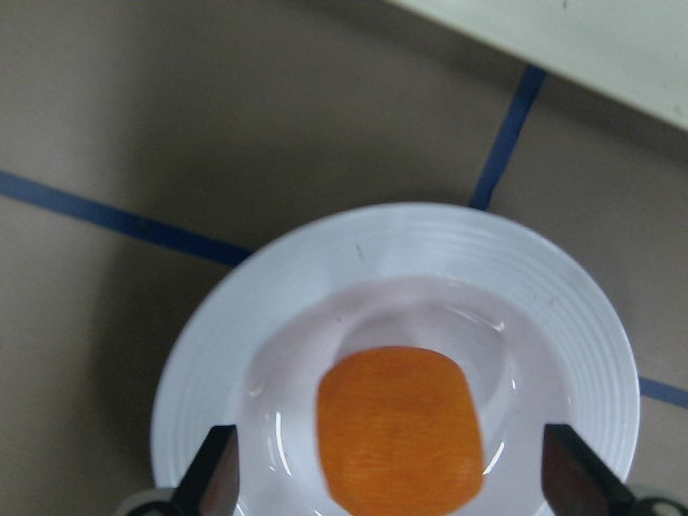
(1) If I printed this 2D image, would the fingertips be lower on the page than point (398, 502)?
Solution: No.
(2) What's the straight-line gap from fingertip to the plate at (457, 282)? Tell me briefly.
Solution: The plate at (457, 282) is 0.08 metres away.
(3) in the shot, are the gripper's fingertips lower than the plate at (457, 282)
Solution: Yes.
